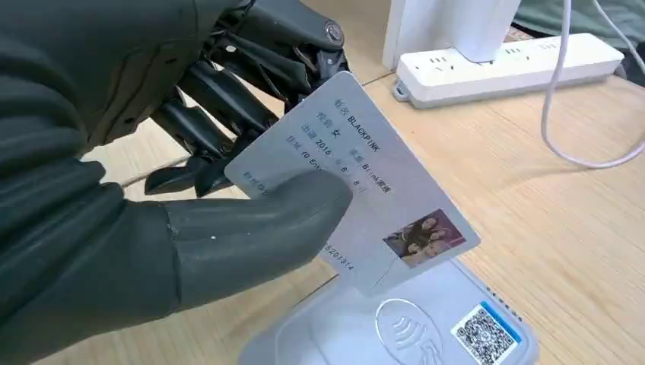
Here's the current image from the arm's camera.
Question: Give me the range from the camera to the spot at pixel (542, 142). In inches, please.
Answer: 12.5 inches

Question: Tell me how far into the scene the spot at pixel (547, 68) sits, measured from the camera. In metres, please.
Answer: 0.368 metres

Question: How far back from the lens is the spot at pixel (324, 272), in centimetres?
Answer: 22.6 centimetres

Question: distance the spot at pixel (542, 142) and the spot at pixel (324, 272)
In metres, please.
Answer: 0.252 metres

